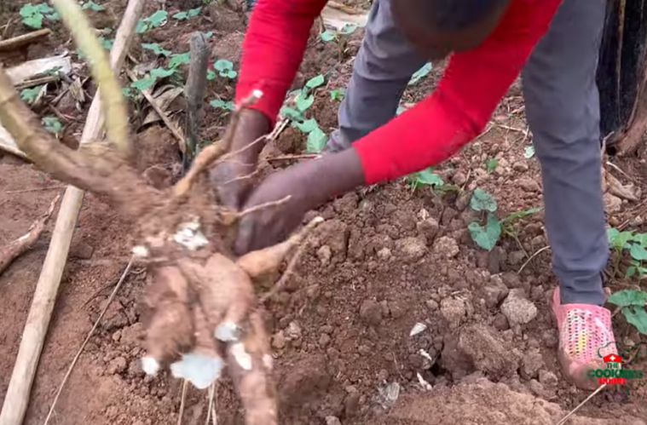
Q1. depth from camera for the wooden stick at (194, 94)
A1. about 2.57m

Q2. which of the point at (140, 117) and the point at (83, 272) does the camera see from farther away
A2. the point at (140, 117)

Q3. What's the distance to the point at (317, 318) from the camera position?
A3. about 2.41m

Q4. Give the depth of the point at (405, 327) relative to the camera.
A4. about 2.41m

